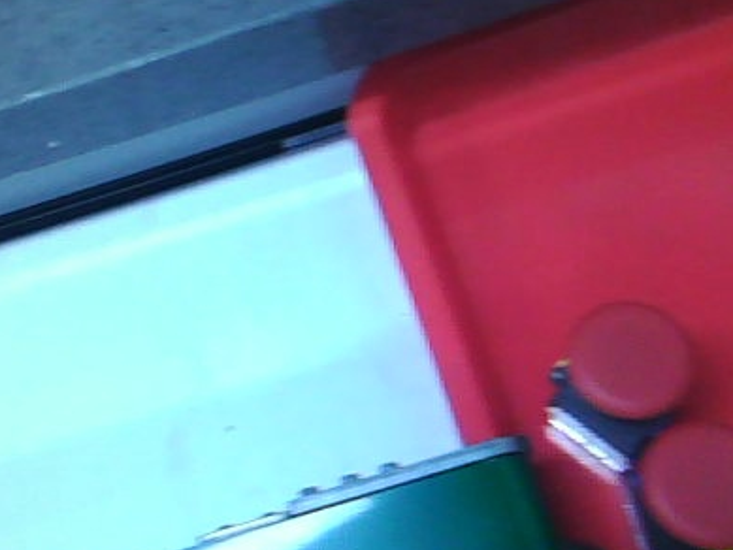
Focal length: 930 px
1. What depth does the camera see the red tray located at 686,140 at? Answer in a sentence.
The red tray located at 686,140 appears at a camera distance of 38.7cm.
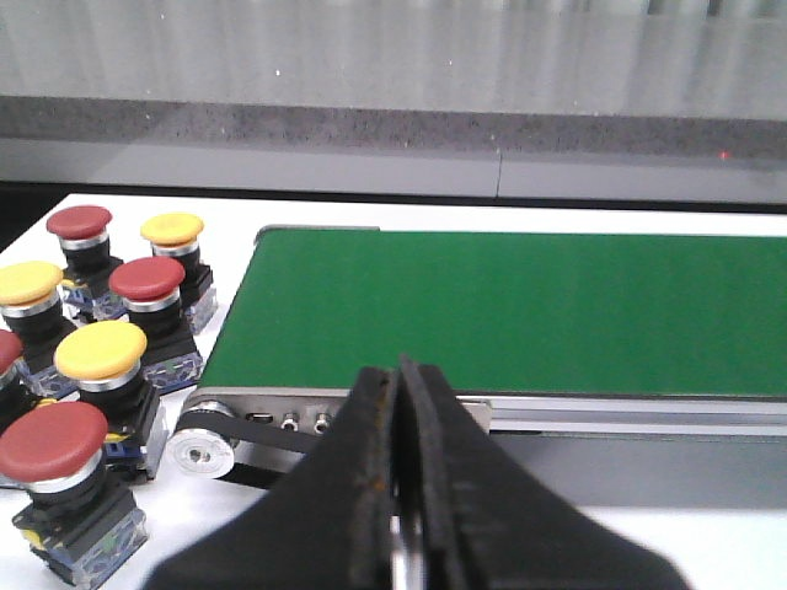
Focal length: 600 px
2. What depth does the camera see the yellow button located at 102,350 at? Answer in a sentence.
The yellow button located at 102,350 appears at a camera distance of 27.4cm.
